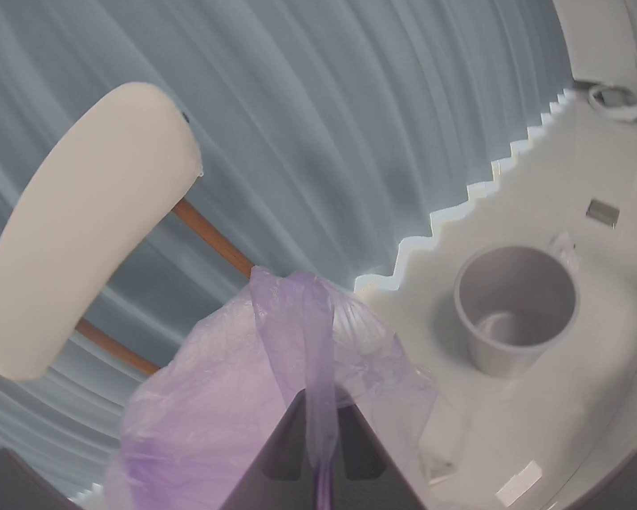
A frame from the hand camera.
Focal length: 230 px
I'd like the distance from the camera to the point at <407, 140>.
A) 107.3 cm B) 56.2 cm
B
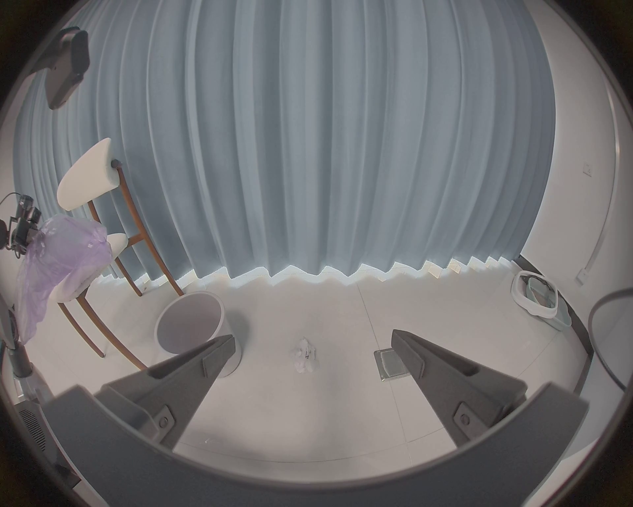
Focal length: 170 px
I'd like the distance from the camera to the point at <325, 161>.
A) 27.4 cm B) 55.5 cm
B
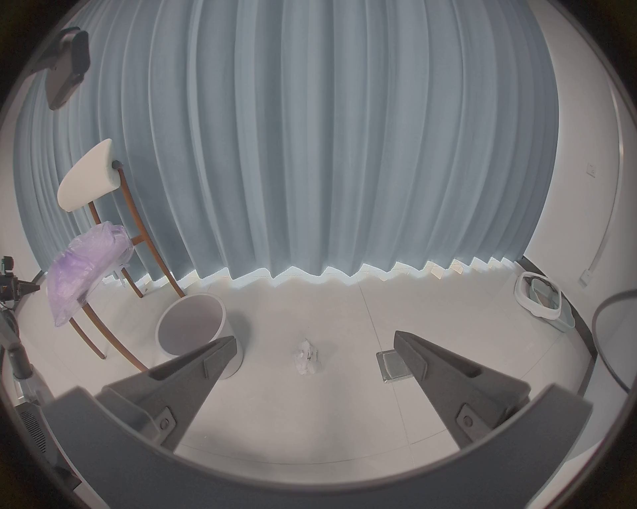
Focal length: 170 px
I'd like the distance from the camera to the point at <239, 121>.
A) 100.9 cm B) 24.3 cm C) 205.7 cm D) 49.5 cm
D
